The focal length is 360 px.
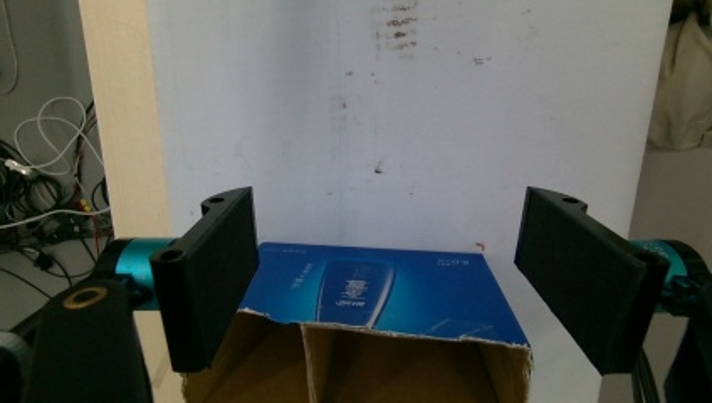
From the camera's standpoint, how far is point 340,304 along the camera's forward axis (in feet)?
0.903

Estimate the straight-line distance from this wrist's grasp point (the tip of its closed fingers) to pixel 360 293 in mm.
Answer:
194

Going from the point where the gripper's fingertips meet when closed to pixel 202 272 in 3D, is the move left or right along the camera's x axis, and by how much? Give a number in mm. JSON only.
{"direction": "left", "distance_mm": 43}

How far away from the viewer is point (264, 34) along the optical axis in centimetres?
36.8

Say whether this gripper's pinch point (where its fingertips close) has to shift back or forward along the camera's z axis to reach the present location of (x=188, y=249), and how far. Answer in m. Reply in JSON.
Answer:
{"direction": "back", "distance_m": 0.039}

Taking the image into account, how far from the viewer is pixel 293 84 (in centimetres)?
37.4

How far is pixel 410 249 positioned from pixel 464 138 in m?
0.129

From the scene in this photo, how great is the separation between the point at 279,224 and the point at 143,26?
0.262 meters

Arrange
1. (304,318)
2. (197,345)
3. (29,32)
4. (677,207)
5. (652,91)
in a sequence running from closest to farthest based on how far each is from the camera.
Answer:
(197,345) < (304,318) < (652,91) < (677,207) < (29,32)

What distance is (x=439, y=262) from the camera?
1.183 ft

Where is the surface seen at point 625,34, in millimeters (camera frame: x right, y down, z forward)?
(246, -151, 327)

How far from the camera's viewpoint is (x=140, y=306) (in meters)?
0.077

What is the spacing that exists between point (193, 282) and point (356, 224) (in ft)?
1.067

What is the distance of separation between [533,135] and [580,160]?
52mm

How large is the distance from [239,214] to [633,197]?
401mm

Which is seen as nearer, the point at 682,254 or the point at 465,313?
the point at 682,254

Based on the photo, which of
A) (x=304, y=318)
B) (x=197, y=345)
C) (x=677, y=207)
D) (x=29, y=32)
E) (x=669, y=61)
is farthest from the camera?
(x=29, y=32)

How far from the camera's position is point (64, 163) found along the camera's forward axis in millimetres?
1160

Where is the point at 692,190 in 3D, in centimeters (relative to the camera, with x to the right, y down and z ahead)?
(63.1, -1.8, 67.2)

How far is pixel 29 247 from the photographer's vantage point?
122.3 cm

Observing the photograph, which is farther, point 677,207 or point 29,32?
point 29,32

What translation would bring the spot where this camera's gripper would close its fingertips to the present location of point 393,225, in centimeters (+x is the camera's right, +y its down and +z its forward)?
(3.2, 2.1, 27.9)

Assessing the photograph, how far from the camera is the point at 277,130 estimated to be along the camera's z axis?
15.22 inches

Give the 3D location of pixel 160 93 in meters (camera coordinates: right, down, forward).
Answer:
(-0.213, -0.118, 0.397)

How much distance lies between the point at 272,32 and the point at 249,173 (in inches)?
5.84

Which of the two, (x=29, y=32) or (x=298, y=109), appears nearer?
(x=298, y=109)

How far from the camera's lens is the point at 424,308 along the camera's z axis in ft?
0.894
